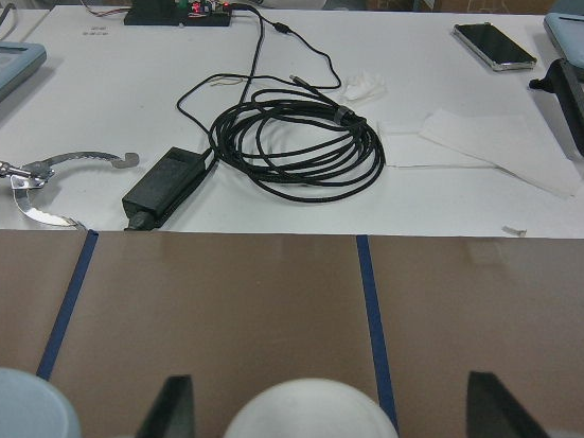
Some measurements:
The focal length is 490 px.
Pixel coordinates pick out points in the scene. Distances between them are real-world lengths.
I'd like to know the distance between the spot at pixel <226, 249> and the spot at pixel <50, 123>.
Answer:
Around 41.4 centimeters
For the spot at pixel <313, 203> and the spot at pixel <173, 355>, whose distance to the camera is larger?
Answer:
The spot at pixel <313, 203>
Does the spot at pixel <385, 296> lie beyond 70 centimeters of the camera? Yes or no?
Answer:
No
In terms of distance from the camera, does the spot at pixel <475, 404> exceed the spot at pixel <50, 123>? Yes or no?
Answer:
No
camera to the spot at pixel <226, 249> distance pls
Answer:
Around 42.7 centimeters
